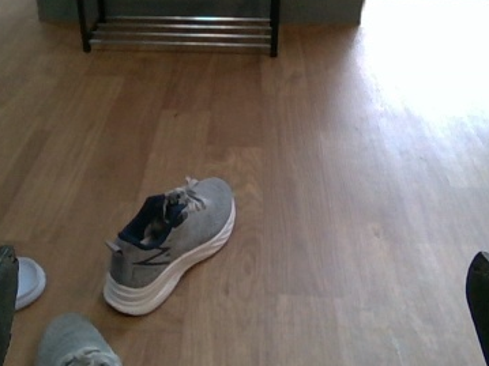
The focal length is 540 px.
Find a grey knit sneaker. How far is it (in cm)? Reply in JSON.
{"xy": [181, 226], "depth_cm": 70.3}
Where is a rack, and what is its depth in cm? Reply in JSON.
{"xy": [251, 25], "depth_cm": 153.5}
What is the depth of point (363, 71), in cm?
128.6
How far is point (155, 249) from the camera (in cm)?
68.1
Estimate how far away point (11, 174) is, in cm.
95.8
